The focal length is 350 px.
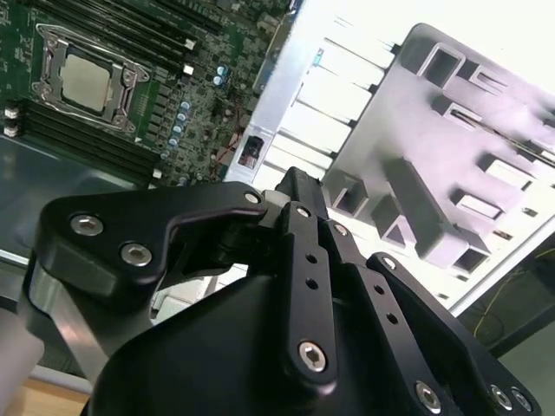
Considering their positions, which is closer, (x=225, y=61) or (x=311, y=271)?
(x=311, y=271)

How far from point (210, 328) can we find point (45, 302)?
40mm

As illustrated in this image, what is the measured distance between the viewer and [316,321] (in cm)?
7.5

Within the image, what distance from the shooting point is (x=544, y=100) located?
331 mm

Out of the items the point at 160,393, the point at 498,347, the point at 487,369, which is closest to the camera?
the point at 160,393

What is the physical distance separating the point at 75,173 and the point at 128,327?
34.7 cm

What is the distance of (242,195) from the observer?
115 millimetres

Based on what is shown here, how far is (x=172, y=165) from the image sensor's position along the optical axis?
369 millimetres

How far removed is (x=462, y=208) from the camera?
386mm

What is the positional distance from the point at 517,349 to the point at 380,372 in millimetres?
2167

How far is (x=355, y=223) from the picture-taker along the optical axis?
42.4cm

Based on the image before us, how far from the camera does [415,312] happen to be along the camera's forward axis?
10.7 centimetres

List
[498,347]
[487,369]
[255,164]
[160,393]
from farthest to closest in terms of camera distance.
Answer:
[498,347] → [255,164] → [487,369] → [160,393]

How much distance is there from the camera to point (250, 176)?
0.205 m

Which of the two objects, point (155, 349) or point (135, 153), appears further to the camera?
point (135, 153)

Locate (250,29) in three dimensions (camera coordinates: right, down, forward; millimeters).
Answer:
(-23, -154, 297)

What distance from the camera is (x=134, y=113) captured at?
13.41 inches

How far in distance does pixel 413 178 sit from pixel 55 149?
372 mm

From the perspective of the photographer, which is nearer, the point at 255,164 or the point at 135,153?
the point at 255,164

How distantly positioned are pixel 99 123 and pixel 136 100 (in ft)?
0.157

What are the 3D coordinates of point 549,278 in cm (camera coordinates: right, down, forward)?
(111.2, 29.9, 138.3)

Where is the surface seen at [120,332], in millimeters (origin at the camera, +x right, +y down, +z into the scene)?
(-31, 26, 69)

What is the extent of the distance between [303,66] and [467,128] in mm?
230
